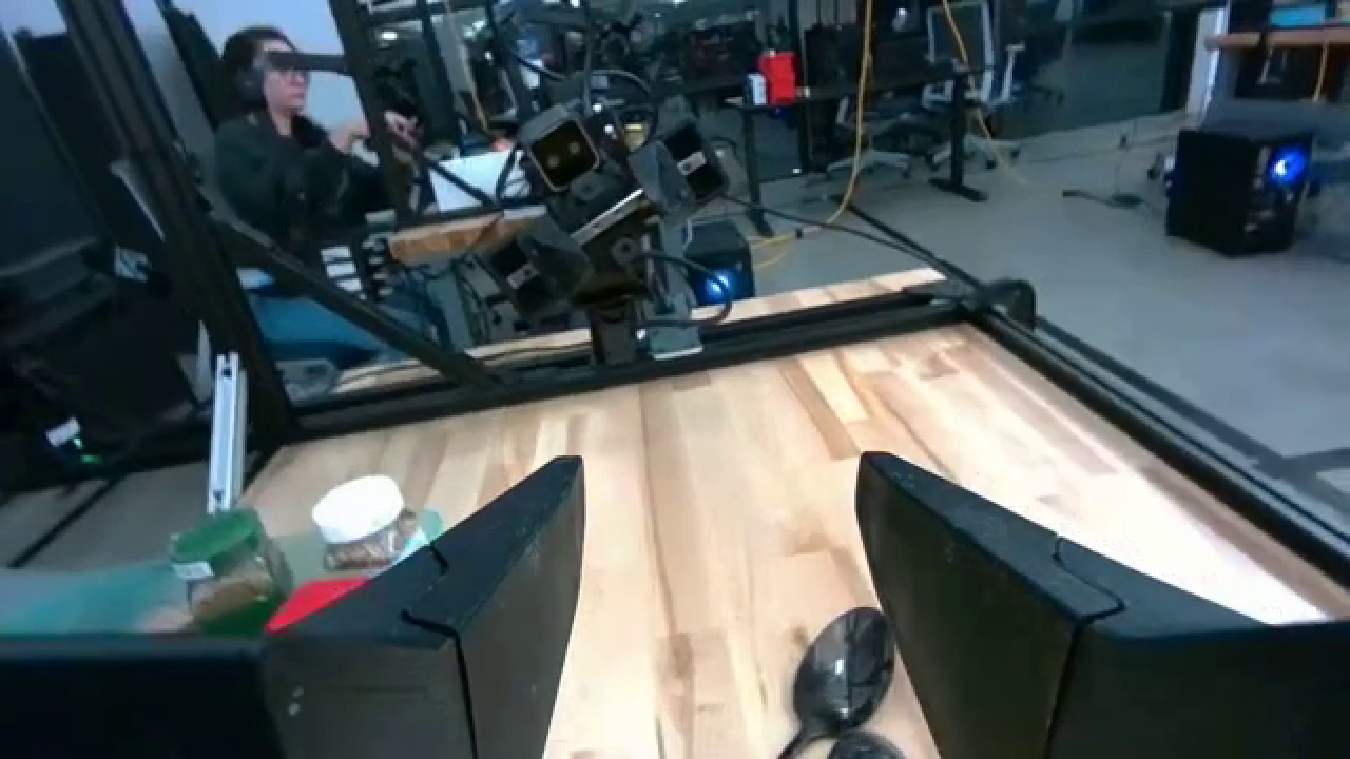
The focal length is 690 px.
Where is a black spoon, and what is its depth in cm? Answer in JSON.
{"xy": [846, 671], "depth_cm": 34.0}
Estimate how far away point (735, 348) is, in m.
0.712
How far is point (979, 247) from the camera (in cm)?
351.3
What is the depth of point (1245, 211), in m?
2.818
